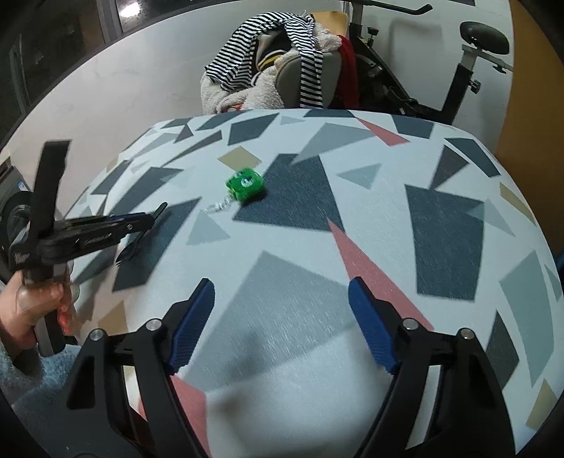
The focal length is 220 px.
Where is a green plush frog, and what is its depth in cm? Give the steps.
Location: (245, 183)
Edges: (230, 195), (258, 174)
Size in pixels = √((258 - 230)² + (195 - 174)²) = 35 px
Actual size ≈ 4.1 cm
Distance = focal length · actual size / size in pixels = 220 · 4.1 / 35 = 25.8 cm
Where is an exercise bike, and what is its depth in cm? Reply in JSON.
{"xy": [382, 93], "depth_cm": 81.2}
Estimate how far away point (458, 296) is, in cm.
12.9
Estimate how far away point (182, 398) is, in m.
0.113
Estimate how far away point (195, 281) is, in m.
0.185
